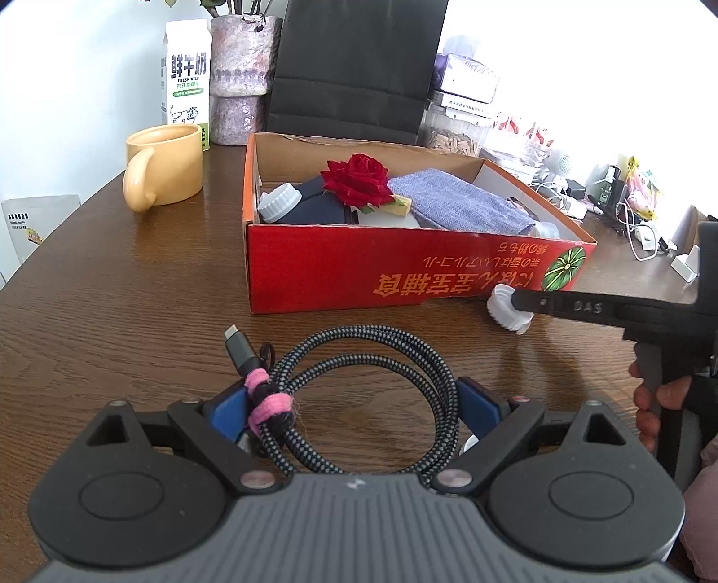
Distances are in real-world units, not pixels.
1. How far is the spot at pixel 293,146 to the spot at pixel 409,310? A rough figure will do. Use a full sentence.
The segment joining the spot at pixel 293,146 and the spot at pixel 409,310 has a length of 10 in.
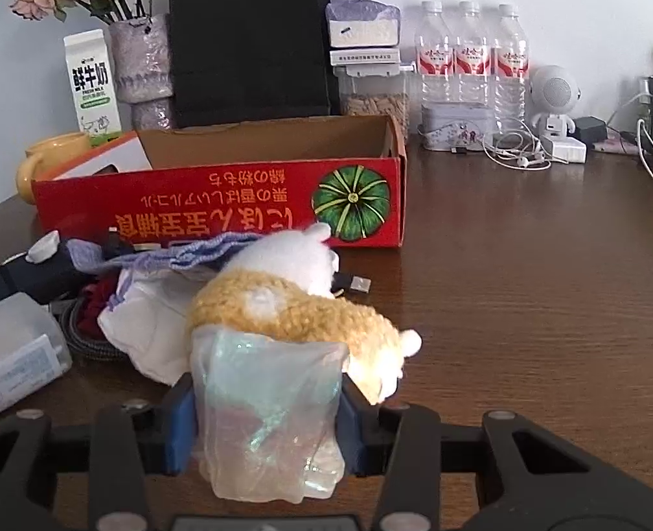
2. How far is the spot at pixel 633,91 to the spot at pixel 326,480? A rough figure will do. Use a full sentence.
The segment joining the spot at pixel 633,91 and the spot at pixel 326,480 has a length of 34 in.
